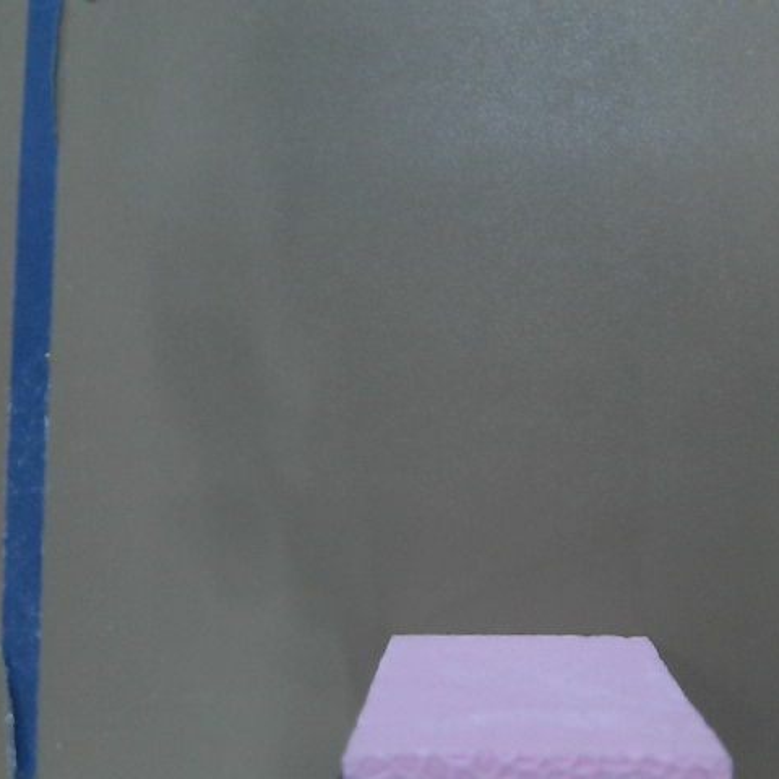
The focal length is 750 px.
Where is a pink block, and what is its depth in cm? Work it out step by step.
Position in the image: (461, 706)
Opposite edges: (364, 707), (693, 707)
Size in pixels = 693 − 364 = 329 px
True size ≈ 5.9 cm
Depth = focal length × true size / size in pixels = 750 × 5.9 / 329 = 13.4 cm
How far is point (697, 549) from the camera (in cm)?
18.0
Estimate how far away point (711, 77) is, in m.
0.18
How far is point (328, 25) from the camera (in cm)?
18.7
